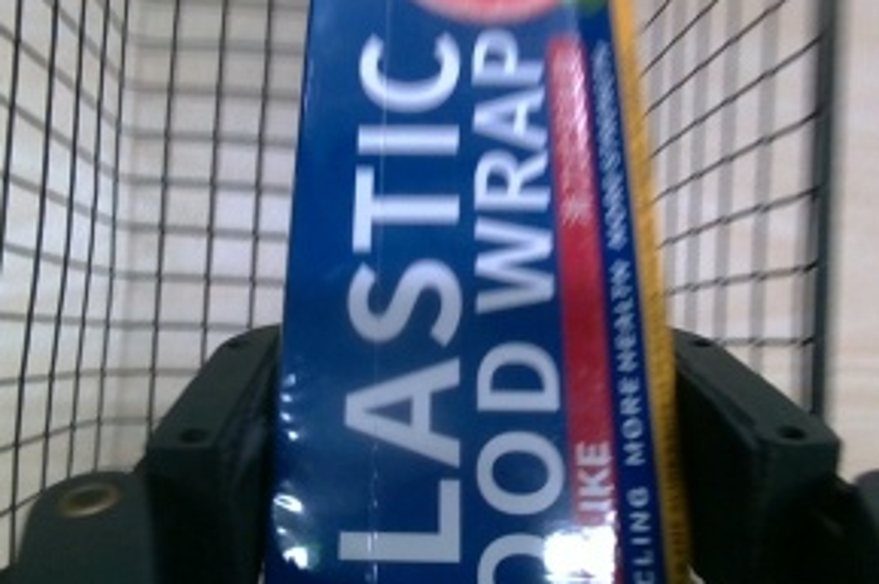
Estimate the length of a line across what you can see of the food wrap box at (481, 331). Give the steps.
Real size ~ 4.5 cm
Opposite edges: (284, 331), (664, 331)
Size in the image = 664 - 284 = 380 px
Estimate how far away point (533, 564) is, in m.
0.070
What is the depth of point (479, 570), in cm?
6.9
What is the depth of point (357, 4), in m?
0.090
